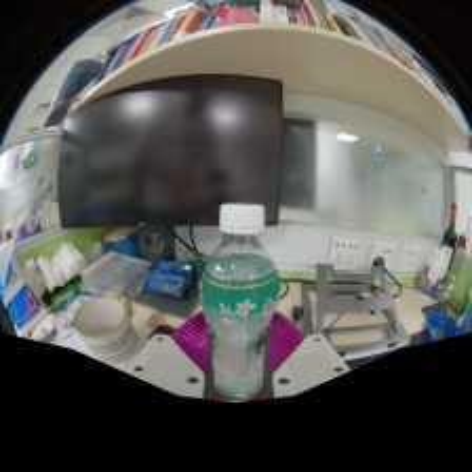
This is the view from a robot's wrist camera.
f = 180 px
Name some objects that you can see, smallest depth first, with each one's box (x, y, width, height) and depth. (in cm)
- white ceramic mug: [74, 293, 65, 72]; 20.0 cm
- black monitor: [59, 74, 223, 154]; 30.8 cm
- gray laptop stand: [301, 263, 110, 97]; 32.8 cm
- white power socket: [367, 240, 31, 32]; 35.1 cm
- blue snack packet: [143, 261, 53, 36]; 36.0 cm
- white power socket: [329, 236, 33, 34]; 38.5 cm

